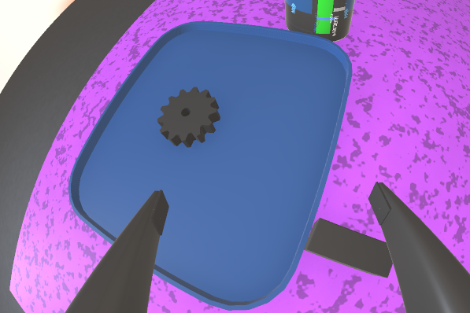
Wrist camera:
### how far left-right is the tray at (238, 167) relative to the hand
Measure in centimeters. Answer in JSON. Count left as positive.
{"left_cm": 1.9}

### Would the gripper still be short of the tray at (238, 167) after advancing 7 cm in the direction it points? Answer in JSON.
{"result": false}

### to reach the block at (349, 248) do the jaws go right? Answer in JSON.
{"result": true}

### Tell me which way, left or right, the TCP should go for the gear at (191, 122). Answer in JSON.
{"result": "left"}

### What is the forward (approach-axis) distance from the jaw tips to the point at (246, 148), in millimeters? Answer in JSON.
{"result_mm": 68}

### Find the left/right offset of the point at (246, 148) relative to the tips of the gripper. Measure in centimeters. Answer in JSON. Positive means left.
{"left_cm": 1.3}

